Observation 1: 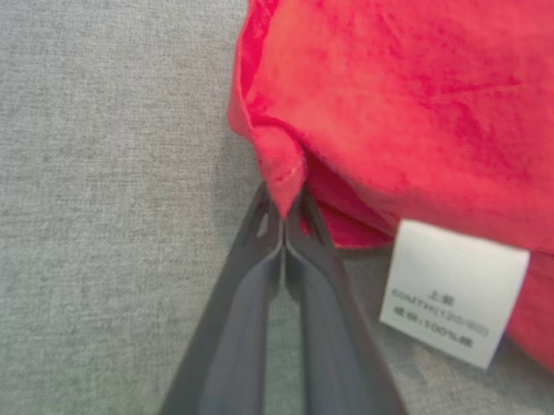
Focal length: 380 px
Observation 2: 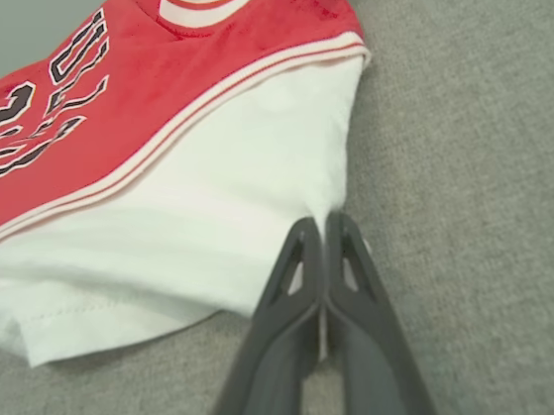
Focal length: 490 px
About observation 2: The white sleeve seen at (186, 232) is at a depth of 6 inches.
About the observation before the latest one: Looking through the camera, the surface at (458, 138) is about 3 inches away.
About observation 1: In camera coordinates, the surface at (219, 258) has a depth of 4 inches.
